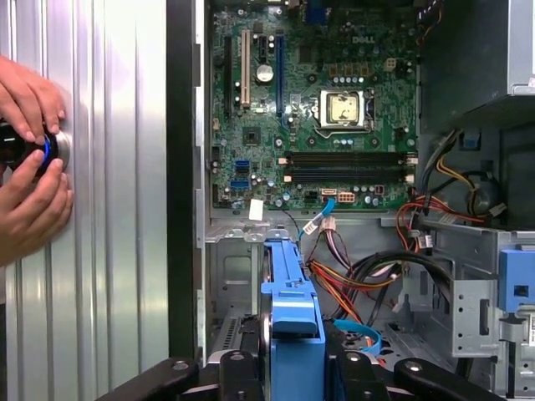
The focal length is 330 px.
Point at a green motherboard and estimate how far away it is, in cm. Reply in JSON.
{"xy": [314, 102], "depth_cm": 39.4}
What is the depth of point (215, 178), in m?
0.397
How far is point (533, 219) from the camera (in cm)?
35.0
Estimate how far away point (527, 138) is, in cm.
35.8
